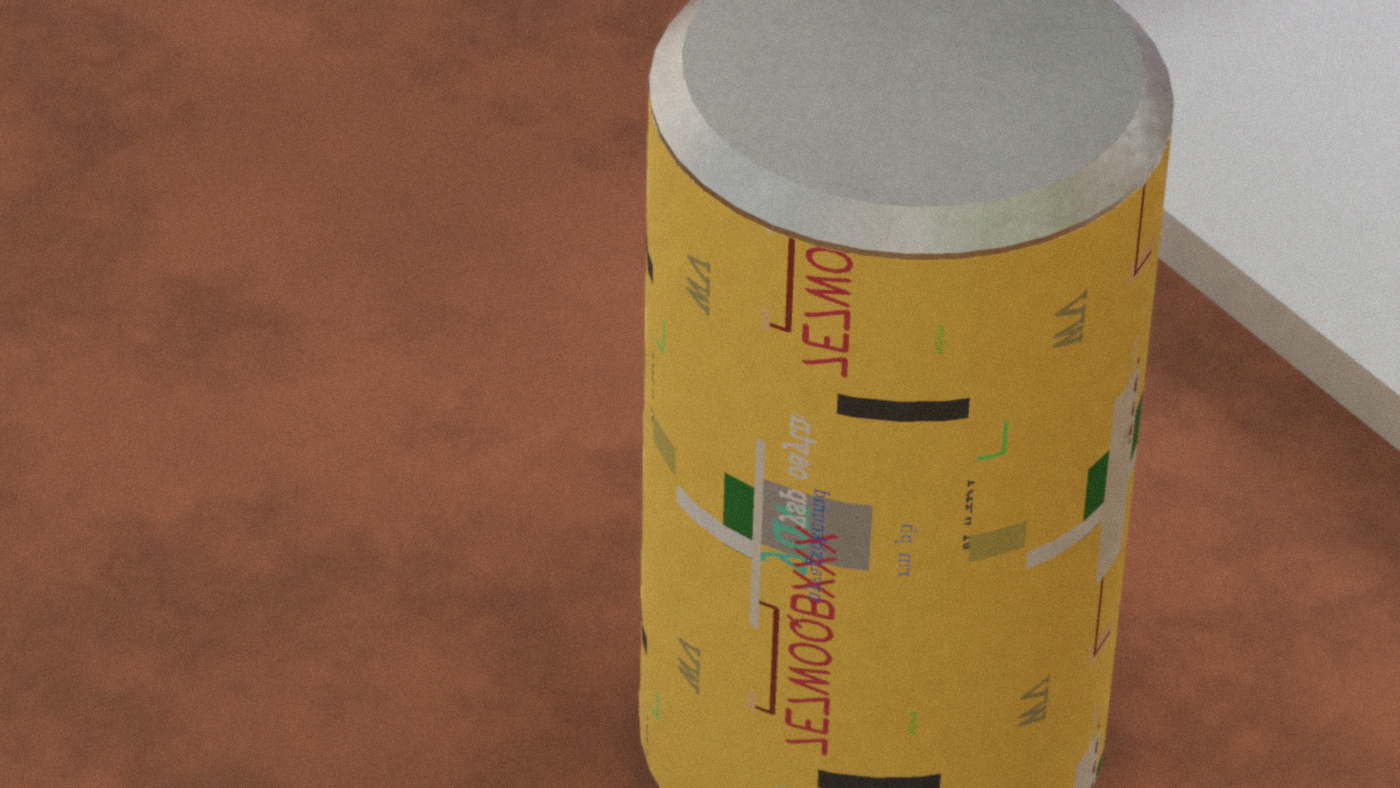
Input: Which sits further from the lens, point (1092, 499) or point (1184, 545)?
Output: point (1184, 545)
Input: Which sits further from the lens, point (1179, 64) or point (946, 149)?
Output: point (1179, 64)
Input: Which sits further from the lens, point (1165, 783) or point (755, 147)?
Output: point (1165, 783)
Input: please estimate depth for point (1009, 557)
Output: The camera is 58.6 cm from point (1009, 557).
